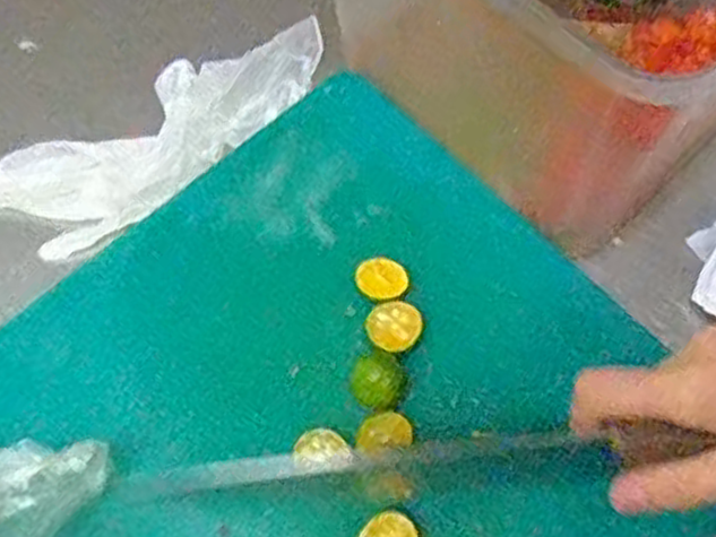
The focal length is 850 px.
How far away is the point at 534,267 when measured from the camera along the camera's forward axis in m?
0.418

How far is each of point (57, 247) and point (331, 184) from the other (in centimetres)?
14.9

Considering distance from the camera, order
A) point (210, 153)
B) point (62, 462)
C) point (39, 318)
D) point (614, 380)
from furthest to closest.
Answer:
point (210, 153), point (39, 318), point (62, 462), point (614, 380)

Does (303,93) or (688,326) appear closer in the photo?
(688,326)

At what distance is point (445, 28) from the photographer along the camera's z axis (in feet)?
1.513

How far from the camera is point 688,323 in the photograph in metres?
0.428

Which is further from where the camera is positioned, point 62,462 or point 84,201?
point 84,201

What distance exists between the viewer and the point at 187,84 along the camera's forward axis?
1.613 ft

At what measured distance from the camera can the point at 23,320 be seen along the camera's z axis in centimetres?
41.8

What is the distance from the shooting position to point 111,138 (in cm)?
48.2

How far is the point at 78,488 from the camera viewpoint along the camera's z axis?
35.6 centimetres

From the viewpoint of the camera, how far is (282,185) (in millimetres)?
441

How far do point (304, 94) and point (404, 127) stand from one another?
6.6cm

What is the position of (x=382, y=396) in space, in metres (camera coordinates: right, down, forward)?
(0.011, 0.058, 0.382)

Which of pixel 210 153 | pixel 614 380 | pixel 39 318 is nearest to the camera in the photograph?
pixel 614 380

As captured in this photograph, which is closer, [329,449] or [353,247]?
[329,449]

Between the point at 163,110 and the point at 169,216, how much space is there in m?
0.080

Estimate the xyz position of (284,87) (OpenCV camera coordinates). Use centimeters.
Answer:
(-4.1, -10.2, 47.9)

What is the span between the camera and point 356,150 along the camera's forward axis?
444mm

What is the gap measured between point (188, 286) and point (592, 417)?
0.214 meters

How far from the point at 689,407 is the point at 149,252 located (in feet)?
0.881

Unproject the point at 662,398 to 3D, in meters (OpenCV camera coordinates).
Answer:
(0.106, 0.045, 0.290)

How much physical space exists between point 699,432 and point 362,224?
0.657 ft
